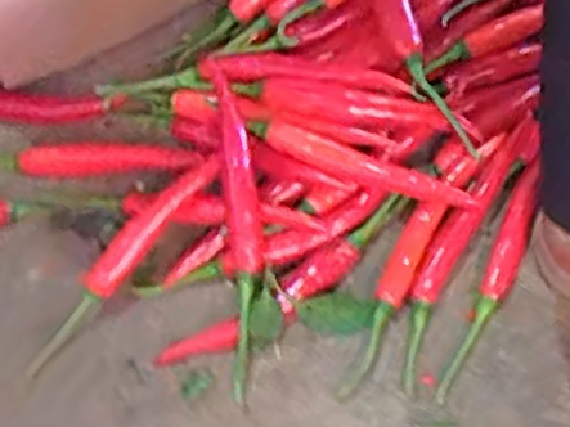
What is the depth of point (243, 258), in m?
0.490
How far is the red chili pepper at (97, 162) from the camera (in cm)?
55.0
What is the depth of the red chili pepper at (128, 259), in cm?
50.7
